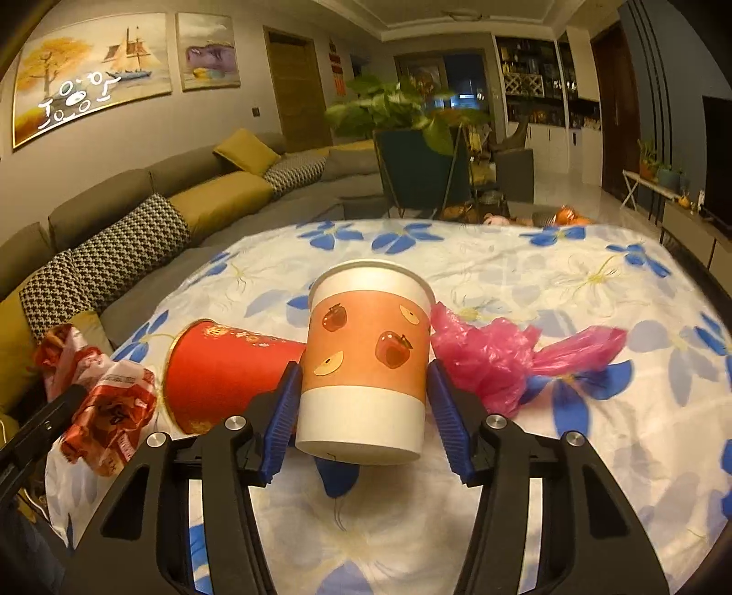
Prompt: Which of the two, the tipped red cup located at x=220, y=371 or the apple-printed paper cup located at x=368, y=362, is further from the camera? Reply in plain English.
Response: Looking at the tipped red cup located at x=220, y=371 and the apple-printed paper cup located at x=368, y=362, the one further back is the tipped red cup.

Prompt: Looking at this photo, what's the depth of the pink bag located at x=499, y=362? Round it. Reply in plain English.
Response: The pink bag located at x=499, y=362 appears at a camera distance of 12cm.

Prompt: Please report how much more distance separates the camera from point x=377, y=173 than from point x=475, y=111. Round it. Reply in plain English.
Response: Behind point x=475, y=111, at a greater camera distance, sits point x=377, y=173, by 136cm.

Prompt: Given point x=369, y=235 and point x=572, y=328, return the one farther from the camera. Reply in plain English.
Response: Looking at point x=369, y=235 and point x=572, y=328, the one further back is point x=369, y=235.

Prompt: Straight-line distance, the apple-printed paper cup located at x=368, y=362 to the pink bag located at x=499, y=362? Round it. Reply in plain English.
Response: The estimated distance from the pink bag located at x=499, y=362 to the apple-printed paper cup located at x=368, y=362 is 6cm.

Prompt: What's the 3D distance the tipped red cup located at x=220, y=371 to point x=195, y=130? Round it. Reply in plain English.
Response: The tipped red cup located at x=220, y=371 and point x=195, y=130 sit about 209cm from each other.

